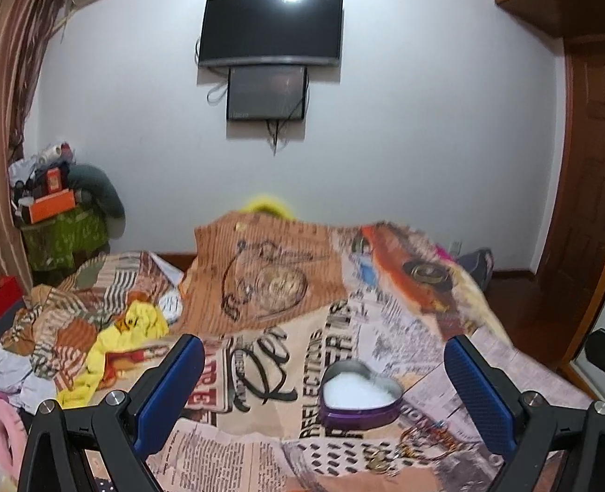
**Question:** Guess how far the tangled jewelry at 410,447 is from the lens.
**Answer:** Estimated at 23.0 cm.

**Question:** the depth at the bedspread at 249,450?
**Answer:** 23.5 cm from the camera.

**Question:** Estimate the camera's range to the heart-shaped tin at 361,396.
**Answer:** Maybe 29.7 cm.

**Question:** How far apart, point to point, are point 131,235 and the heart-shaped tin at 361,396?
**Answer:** About 174.8 cm, straight-line.

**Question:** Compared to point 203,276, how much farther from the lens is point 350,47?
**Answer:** 54.7 cm.

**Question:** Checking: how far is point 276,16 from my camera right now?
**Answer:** 112.6 cm from the camera.

